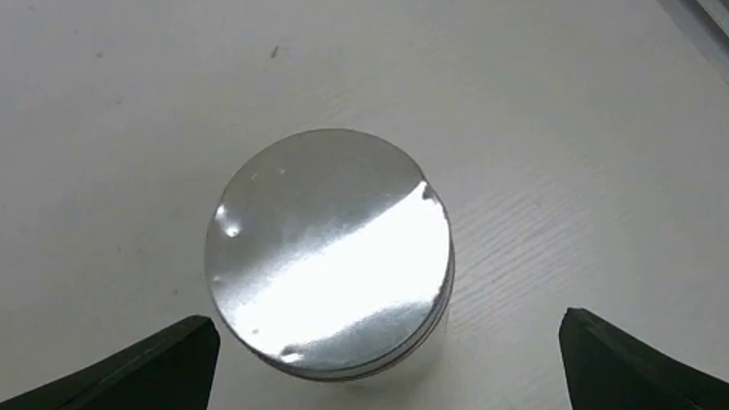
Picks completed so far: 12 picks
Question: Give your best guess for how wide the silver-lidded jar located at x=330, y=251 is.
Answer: Around 56 mm, I'd say.

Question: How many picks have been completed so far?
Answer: 12 picks

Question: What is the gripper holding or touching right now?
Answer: The gripper isn't holding or touching anything.

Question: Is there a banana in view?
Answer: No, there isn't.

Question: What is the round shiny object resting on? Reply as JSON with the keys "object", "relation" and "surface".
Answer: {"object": "round silver object", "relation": "on", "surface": "pale tabletop"}

